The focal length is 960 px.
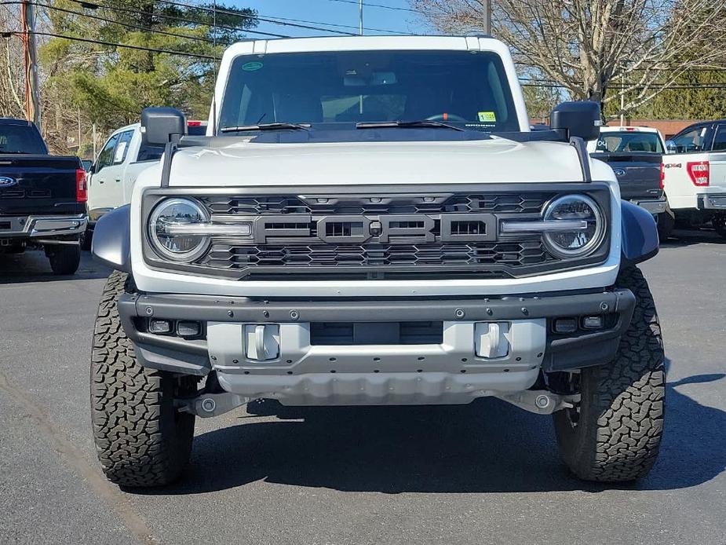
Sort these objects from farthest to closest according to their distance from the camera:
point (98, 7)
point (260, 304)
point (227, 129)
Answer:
point (98, 7) → point (227, 129) → point (260, 304)

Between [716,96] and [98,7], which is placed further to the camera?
[716,96]

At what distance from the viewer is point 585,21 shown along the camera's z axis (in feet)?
85.7

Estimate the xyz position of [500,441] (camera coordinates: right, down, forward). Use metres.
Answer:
(0.66, 0.81, 4.60)

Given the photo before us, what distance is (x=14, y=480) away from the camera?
13.4 ft

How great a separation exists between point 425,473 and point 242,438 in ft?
3.27

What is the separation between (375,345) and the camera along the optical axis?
3256 mm

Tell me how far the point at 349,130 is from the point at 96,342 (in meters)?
1.55

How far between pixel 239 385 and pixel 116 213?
0.90 m

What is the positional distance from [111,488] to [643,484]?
2.20 meters

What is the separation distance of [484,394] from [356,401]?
0.46 meters

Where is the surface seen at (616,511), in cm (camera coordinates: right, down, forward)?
(97, 91, 366)

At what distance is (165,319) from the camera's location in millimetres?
3311

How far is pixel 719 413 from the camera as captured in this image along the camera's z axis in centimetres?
510

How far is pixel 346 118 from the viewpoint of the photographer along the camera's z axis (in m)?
4.92

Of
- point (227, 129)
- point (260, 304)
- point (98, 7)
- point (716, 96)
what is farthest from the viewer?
point (716, 96)

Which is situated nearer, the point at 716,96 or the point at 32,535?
the point at 32,535

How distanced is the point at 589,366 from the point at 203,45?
3460 centimetres

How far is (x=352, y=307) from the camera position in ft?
10.5

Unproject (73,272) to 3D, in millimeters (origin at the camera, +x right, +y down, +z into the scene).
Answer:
(-3673, 5, 12156)

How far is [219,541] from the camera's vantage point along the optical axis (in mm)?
3406

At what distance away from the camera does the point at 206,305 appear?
3.25 m

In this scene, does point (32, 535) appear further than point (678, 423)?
No
